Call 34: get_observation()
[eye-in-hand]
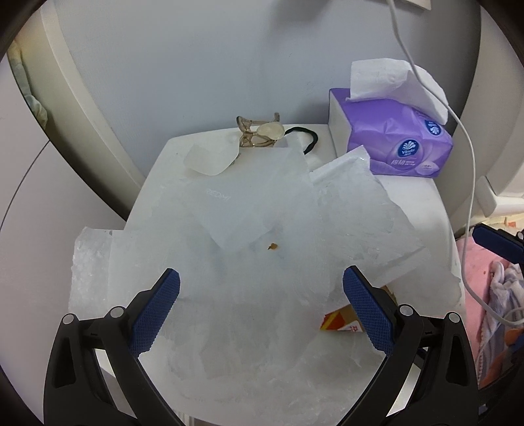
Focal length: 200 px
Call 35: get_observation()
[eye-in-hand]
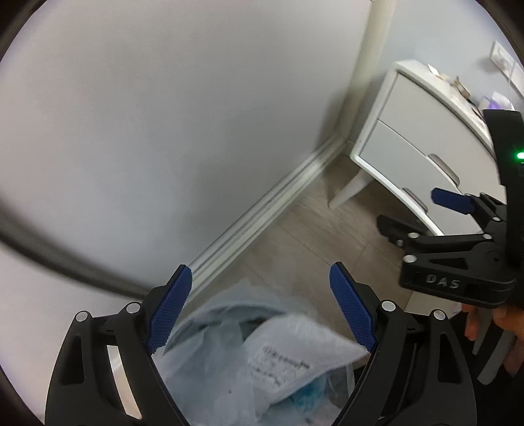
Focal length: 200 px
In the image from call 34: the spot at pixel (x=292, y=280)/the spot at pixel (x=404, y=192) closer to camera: spot at pixel (x=292, y=280)
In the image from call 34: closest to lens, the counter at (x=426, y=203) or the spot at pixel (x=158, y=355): spot at pixel (x=158, y=355)
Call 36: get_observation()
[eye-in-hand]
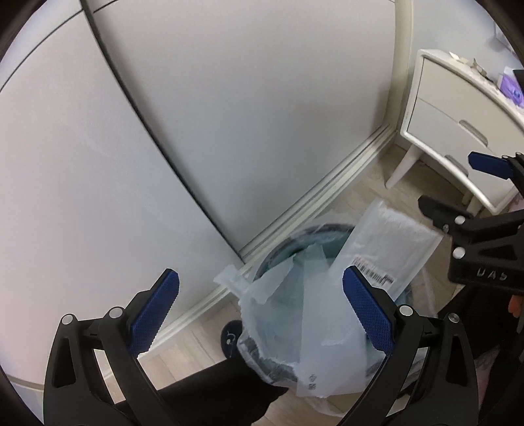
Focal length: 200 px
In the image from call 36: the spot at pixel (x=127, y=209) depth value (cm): 17
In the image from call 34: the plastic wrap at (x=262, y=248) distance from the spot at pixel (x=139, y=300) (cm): 11
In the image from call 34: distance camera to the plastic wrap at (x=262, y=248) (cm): 17
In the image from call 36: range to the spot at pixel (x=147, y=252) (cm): 23
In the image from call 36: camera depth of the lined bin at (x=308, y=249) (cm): 29
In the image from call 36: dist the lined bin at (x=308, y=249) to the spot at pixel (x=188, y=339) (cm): 54
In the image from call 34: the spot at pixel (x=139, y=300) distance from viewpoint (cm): 7
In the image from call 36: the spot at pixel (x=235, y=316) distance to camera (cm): 56
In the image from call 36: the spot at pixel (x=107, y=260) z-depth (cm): 19
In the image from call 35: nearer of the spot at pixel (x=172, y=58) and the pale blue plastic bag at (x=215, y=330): spot at pixel (x=172, y=58)
